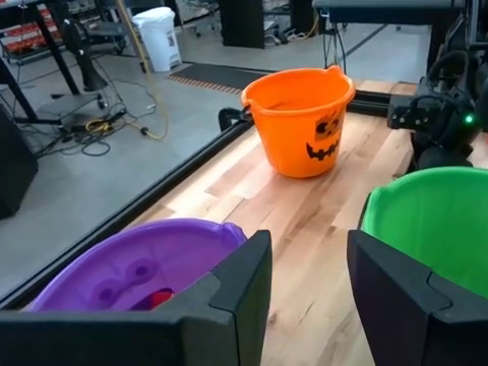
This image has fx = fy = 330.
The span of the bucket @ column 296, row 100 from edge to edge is 14.5 centimeters.
